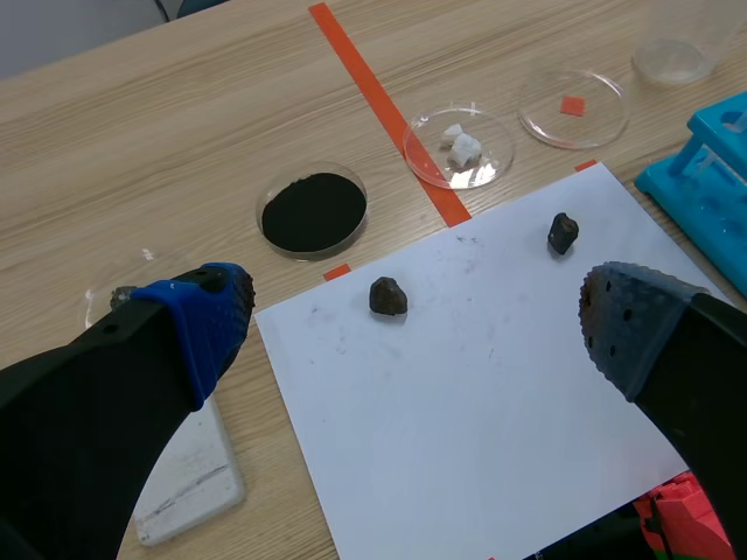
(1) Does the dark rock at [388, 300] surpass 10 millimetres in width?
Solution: yes
